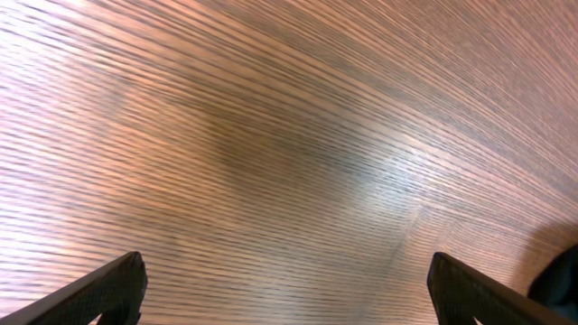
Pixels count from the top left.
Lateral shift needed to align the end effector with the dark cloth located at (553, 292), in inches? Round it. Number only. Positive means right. 10
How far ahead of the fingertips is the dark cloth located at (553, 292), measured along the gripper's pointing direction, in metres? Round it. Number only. 0.12
